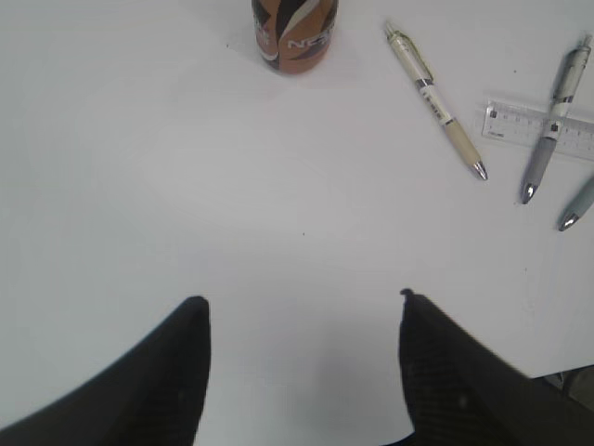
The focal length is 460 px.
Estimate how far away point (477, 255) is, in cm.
36.6
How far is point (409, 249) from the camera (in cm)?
36.4
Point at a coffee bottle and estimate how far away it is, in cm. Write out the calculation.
Position in the image: (295, 32)
Opposite edges: (256, 37), (330, 37)
Apparent span = 330 − 256 = 74 px
Physical span ≈ 5.1 cm
Depth = focal length × physical span ÷ apparent span = 460 × 5.1 ÷ 74 = 31.7 cm
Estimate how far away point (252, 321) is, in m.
0.355
